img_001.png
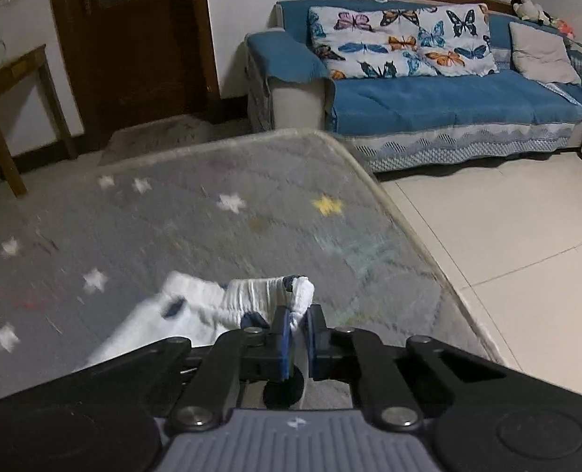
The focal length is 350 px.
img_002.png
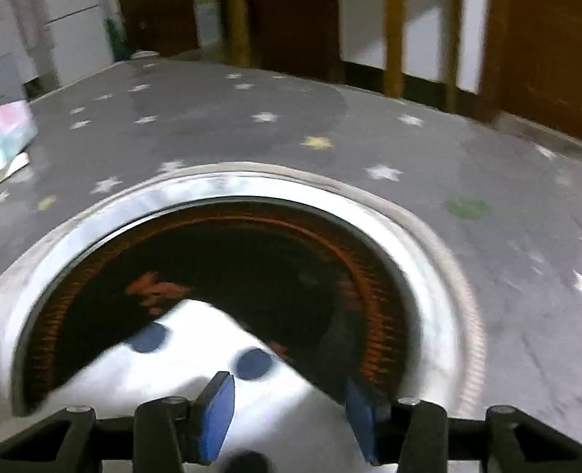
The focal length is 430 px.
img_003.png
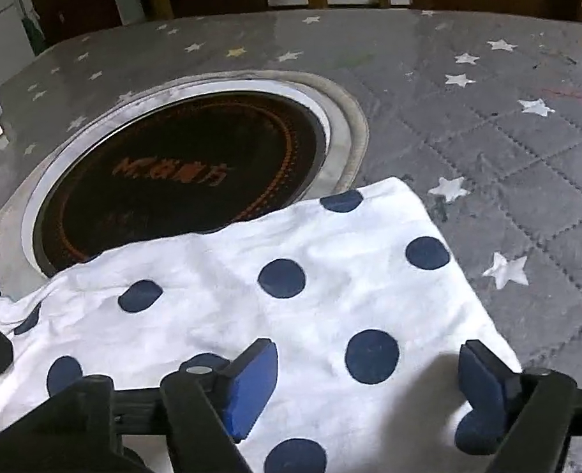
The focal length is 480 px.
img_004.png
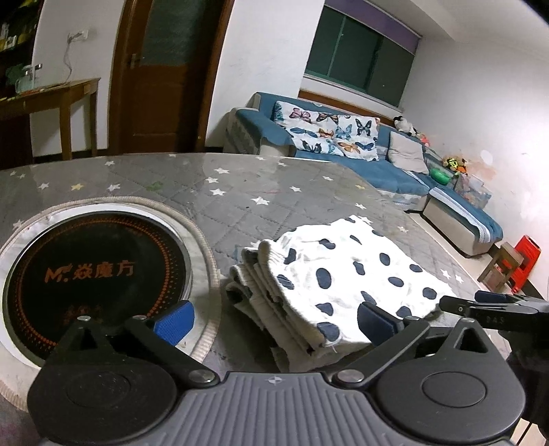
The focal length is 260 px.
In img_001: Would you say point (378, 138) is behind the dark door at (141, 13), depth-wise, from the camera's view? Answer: No.
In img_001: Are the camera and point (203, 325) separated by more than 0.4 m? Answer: No.
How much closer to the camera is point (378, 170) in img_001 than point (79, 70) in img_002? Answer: 1.49 m.
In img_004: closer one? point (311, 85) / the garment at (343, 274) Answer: The garment at (343, 274).
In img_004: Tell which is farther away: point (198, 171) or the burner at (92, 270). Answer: Point (198, 171).
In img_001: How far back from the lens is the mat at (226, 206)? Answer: 0.30 m.
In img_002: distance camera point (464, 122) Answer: 0.41 m.
